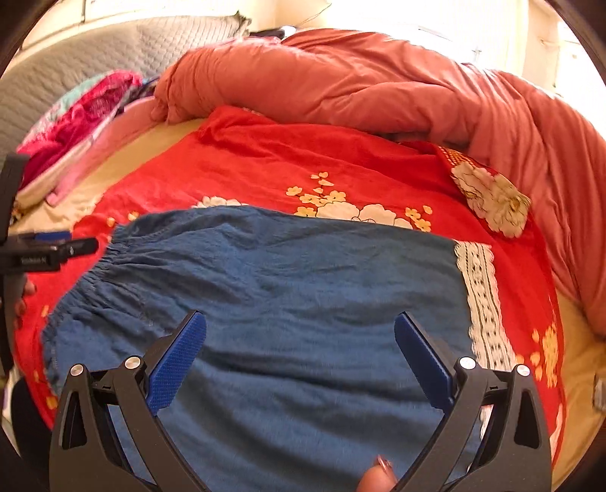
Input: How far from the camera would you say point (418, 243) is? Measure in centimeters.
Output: 26.4
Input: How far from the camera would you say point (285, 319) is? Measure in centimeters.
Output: 18.2
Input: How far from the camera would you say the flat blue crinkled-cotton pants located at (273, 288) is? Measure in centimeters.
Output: 21.8
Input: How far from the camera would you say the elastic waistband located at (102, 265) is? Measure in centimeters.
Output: 20.2
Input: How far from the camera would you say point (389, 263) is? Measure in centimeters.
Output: 24.3
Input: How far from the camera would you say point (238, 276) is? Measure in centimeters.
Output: 22.2
